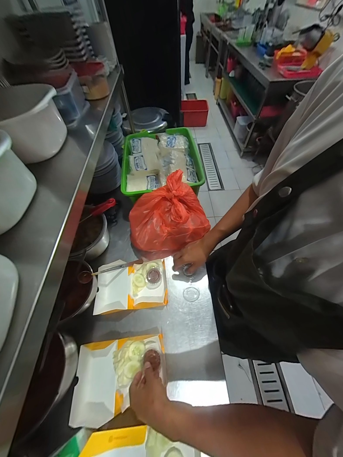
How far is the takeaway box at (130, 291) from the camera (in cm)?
54.9
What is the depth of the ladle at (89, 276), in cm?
54.5
